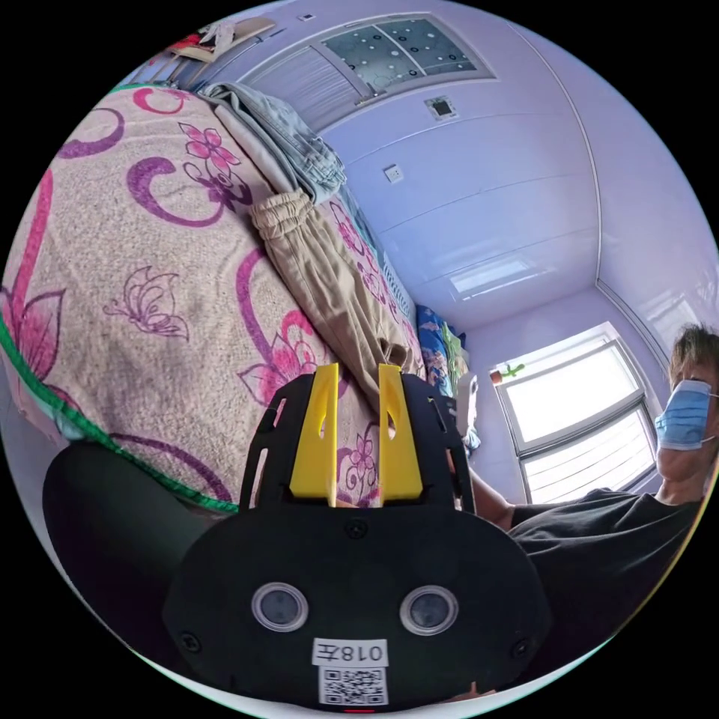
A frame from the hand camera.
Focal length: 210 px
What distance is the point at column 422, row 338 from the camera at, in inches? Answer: 62.2 inches.
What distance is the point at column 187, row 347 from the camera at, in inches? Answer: 5.3 inches.
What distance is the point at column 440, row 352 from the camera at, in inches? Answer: 57.6 inches.
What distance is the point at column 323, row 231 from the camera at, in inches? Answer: 15.4 inches.
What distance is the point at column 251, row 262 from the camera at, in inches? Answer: 9.2 inches.
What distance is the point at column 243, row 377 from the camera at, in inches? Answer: 7.3 inches.
